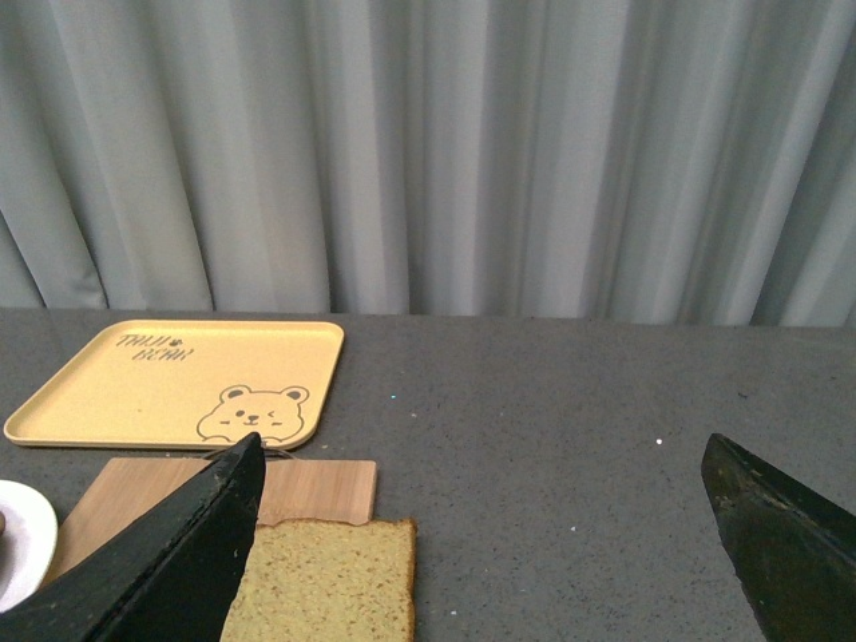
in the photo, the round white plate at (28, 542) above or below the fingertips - below
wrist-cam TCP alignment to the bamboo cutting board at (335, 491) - 86mm left, 267mm down
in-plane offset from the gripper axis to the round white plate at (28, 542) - 303mm left, 262mm down
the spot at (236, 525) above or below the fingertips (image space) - below
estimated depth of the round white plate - 388mm
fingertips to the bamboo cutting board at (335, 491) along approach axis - 236mm
